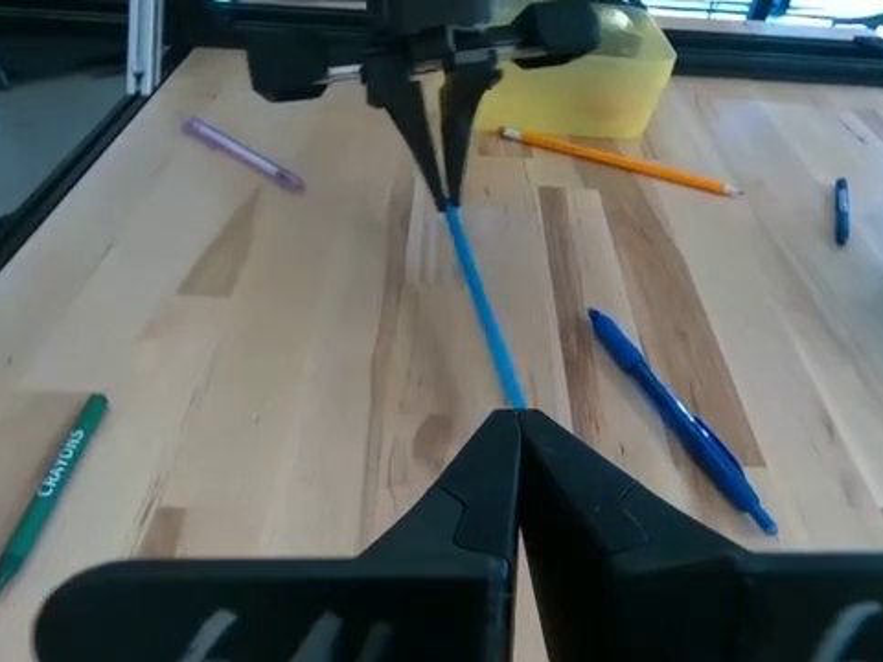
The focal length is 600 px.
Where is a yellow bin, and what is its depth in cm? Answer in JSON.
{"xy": [591, 98], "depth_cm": 45.9}
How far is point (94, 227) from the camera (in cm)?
36.3
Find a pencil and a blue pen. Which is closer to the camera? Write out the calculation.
Pencil: pixel (541, 140), depth: about 46.4 cm
Blue pen: pixel (701, 442), depth: about 27.0 cm
Depths: 27.0 < 46.4
Closer to the camera: blue pen
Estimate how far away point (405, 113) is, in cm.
30.8
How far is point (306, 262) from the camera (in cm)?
35.2
